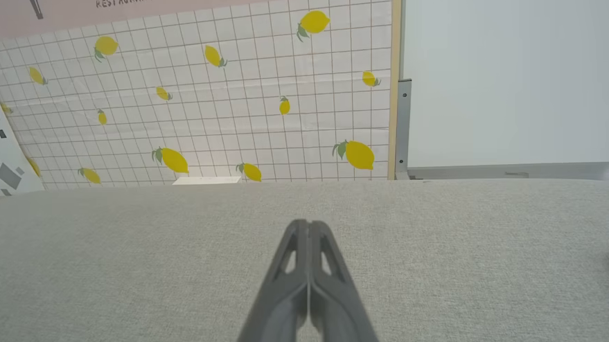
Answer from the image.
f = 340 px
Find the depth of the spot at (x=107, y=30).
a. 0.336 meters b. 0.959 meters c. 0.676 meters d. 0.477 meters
b
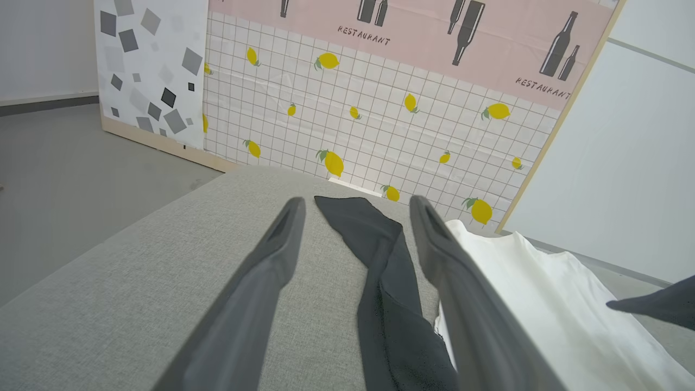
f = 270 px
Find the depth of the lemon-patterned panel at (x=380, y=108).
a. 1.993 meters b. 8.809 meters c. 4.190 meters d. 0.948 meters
d
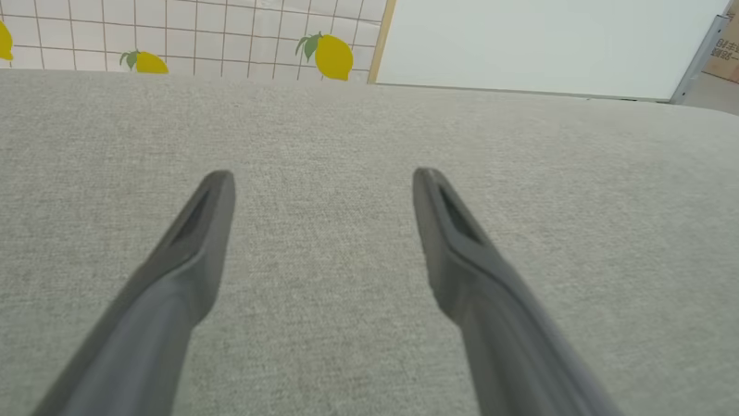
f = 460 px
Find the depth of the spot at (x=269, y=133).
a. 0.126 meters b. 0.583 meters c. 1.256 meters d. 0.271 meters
d
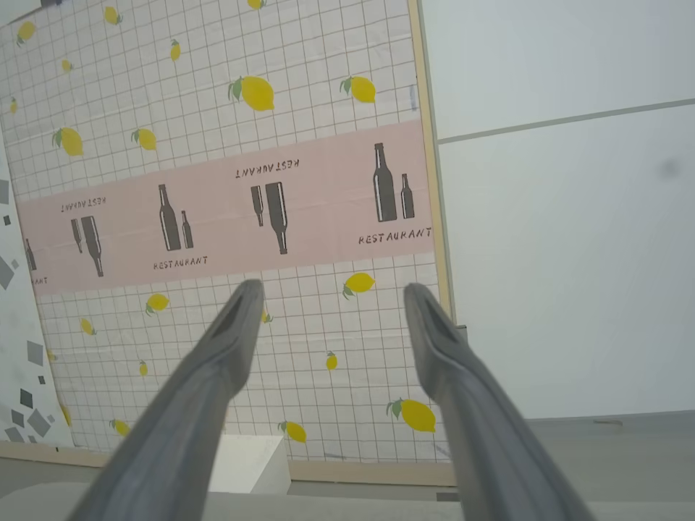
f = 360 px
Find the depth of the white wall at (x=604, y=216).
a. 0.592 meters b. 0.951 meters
b
